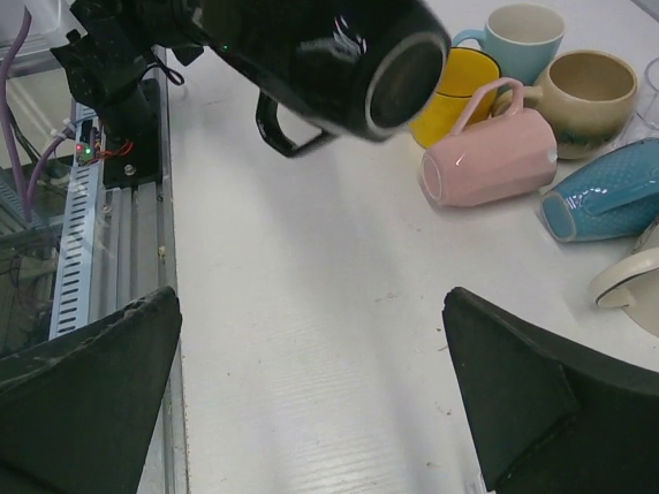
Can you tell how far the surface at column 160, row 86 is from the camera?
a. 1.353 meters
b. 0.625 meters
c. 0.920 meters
b. 0.625 meters
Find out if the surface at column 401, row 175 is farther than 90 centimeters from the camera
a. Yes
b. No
b. No
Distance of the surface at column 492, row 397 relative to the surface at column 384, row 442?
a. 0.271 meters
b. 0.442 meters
a. 0.271 meters
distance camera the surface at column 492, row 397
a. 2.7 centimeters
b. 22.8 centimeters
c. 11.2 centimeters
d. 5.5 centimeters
c. 11.2 centimeters
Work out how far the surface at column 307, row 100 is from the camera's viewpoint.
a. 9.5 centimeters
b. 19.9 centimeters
b. 19.9 centimeters
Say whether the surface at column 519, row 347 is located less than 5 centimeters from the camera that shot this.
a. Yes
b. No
b. No
